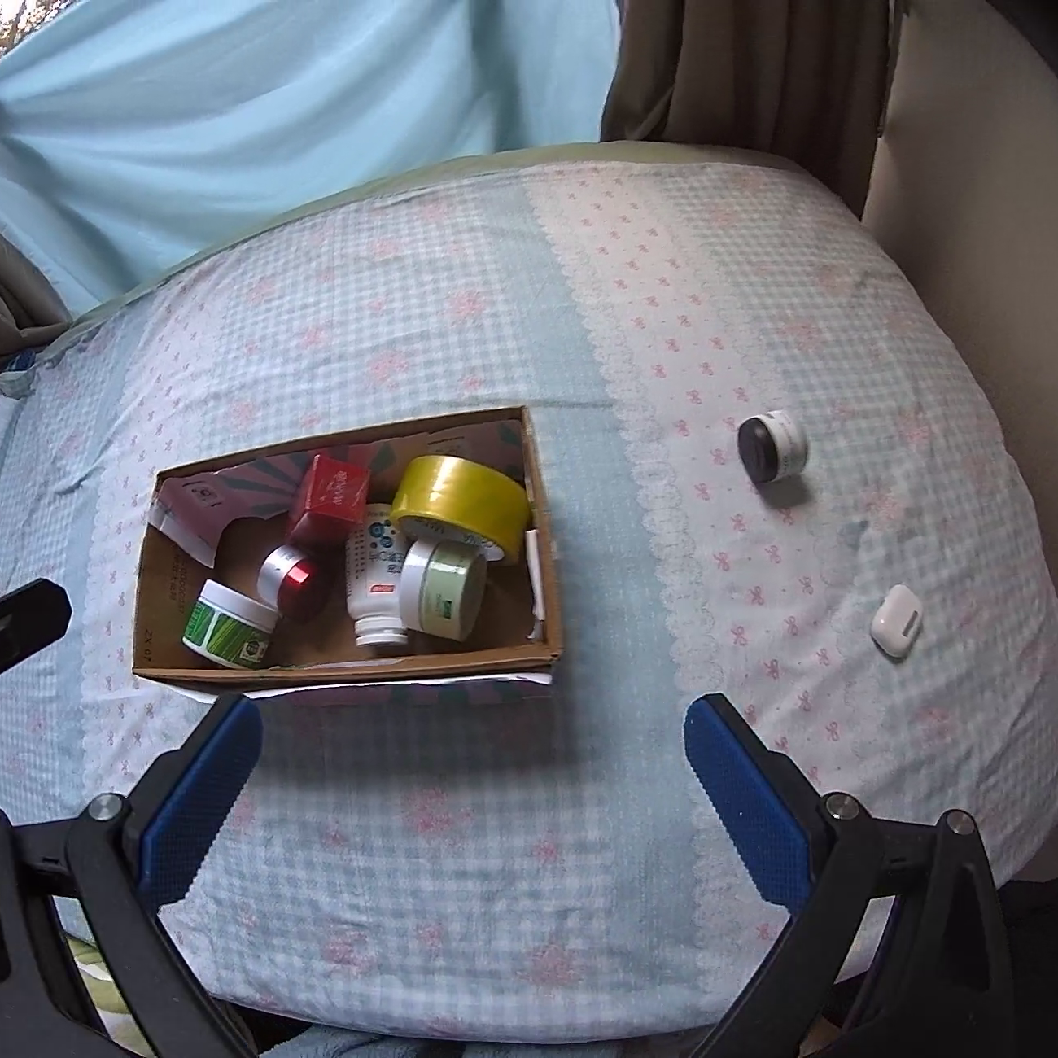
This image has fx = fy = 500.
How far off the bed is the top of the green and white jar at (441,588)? Approx. 63 mm.
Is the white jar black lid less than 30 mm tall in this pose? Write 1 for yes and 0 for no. 0
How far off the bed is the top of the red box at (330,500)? Approx. 94 mm.
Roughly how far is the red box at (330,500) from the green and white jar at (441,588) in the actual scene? Approx. 94 mm.
